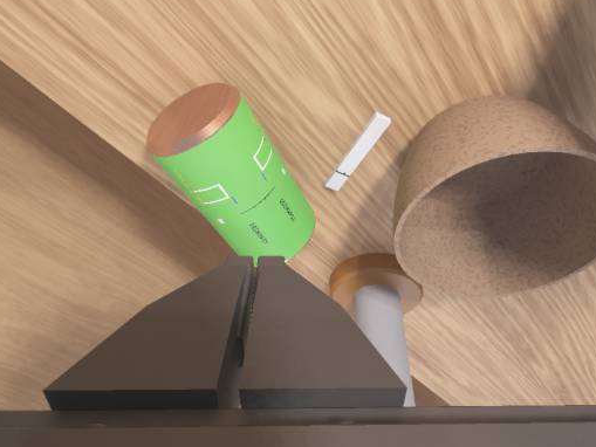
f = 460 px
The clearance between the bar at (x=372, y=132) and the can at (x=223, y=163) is 0.7 inches.
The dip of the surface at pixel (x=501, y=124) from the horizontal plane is 81°.
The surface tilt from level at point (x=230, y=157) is 38°.
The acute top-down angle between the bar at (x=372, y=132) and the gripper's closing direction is 64°.
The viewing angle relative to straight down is 48°.
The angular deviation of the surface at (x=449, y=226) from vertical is 18°.
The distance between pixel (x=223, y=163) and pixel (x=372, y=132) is 4.4 inches.
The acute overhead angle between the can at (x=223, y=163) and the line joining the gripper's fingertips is 65°.
